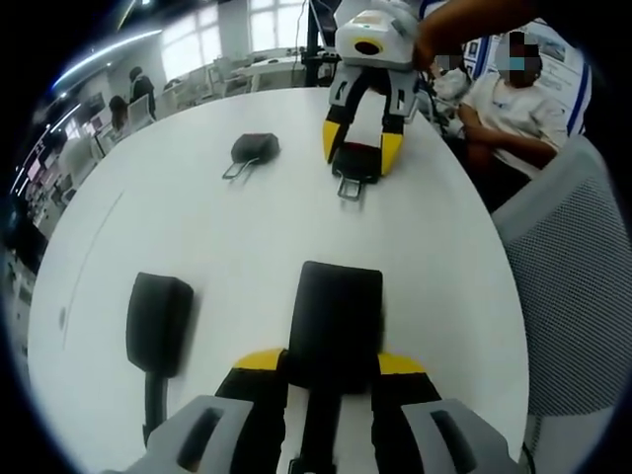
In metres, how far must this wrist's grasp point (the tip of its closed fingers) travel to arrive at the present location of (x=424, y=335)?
0.067

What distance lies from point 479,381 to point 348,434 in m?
0.103

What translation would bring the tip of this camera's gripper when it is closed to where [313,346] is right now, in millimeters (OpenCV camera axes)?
(-9, -13, -16)

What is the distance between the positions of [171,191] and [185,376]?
0.750 feet

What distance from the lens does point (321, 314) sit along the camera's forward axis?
4.20 inches

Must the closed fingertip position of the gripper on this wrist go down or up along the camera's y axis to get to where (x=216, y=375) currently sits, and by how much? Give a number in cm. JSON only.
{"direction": "down", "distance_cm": 2.2}

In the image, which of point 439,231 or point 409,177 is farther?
point 409,177

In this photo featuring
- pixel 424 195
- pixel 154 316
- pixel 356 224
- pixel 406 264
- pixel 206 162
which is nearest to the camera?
pixel 154 316

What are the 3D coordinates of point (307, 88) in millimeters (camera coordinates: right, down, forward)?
(-48, -472, 448)

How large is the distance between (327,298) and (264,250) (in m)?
0.078

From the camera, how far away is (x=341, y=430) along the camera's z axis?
0.315 ft

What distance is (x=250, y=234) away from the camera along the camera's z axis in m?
0.172

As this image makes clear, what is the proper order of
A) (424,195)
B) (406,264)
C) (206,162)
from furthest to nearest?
(206,162), (424,195), (406,264)

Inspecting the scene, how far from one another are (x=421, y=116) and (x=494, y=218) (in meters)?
0.301

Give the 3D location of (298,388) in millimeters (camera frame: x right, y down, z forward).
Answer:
(-16, 82, 111)

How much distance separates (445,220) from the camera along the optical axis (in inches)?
7.15

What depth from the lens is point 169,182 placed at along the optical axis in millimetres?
227

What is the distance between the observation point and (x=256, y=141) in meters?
0.214

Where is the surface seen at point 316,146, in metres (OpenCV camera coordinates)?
(-0.011, -0.144, 0.249)

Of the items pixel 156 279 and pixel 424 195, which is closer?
pixel 156 279

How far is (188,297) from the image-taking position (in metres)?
0.134

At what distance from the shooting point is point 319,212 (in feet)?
0.605

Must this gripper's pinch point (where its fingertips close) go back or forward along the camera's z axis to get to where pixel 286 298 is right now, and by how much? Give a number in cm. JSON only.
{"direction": "forward", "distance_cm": 2.7}

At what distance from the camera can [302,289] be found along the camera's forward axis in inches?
4.55

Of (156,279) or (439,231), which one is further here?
(439,231)

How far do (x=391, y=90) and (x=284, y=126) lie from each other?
0.186 m

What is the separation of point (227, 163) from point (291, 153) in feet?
0.285
